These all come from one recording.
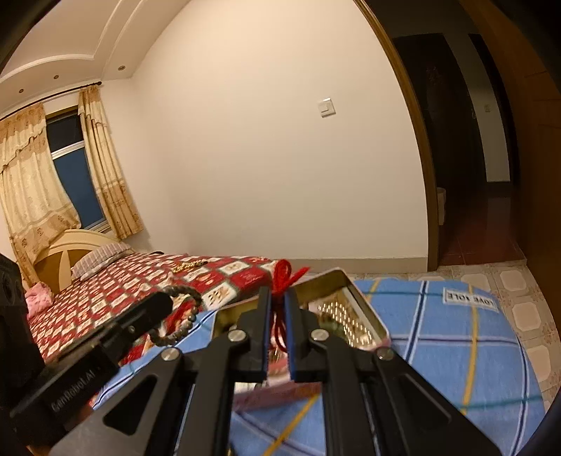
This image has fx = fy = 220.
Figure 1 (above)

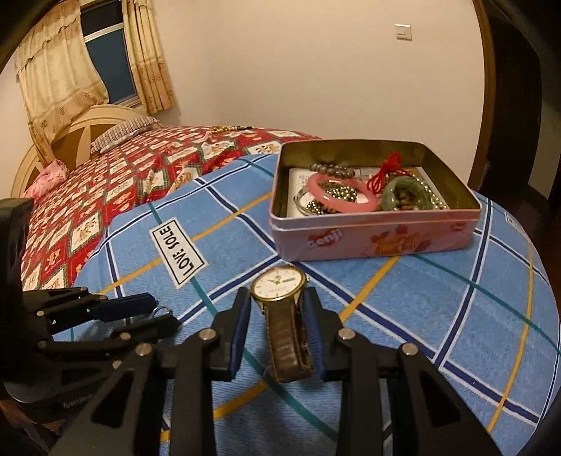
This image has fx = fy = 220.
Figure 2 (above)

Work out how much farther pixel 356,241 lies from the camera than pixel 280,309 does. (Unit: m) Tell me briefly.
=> 0.05 m farther.
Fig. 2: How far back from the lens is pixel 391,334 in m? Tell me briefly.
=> That's 0.12 m.
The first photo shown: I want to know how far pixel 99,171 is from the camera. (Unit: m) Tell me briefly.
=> 1.53 m.
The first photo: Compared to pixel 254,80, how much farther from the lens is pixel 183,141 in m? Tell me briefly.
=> The gap is 0.53 m.
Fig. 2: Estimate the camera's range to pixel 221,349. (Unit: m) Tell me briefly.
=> 0.07 m, roughly.
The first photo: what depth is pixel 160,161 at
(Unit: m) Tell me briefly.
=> I'd estimate 1.92 m.
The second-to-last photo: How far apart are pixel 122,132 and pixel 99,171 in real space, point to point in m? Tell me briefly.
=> I'd say 0.53 m.
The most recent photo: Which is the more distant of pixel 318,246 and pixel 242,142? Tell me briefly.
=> Pixel 242,142, it's more distant.
